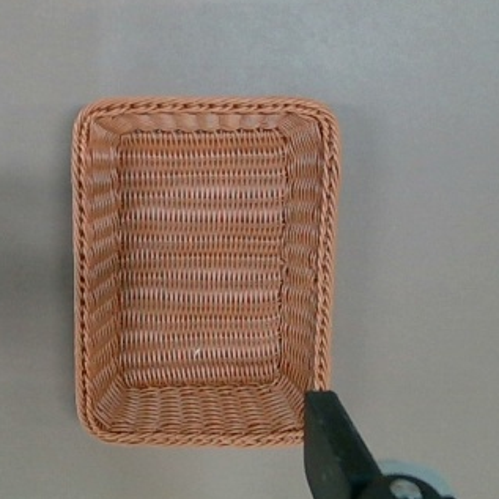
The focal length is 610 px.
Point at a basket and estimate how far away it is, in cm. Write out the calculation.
Location: (205, 195)
Opposite edges: (206, 99), (206, 444)
Size in the image = 444 − 99 = 345 px
Real size ≈ 33.1 cm
Distance = focal length × real size ÷ size in the image = 610 × 33.1 ÷ 345 = 58.5 cm
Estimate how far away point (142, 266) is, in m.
0.63
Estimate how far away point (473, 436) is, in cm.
64.3
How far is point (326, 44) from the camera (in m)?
0.59
